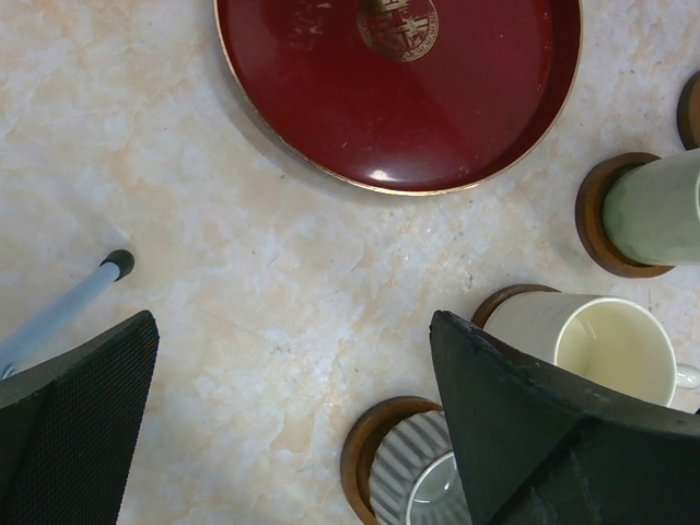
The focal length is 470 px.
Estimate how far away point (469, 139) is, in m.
0.393
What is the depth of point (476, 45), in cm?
39.9
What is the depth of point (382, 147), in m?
0.382
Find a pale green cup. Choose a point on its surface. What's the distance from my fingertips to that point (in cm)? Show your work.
Where the fingertips would meet: pixel (293, 324), depth ≈ 14.9 cm
Pale green cup: pixel (676, 205), depth ≈ 32.7 cm
Forward = object depth − fingertip depth = 32.7 − 14.9 = 17.8 cm
Right of the fingertips ≈ 26.9 cm
Down from the fingertips ≈ -6.0 cm
Distance = √(forward² + right² + down²) = √(17.8² + 26.9² + (-6.0)²) = 32.8 cm
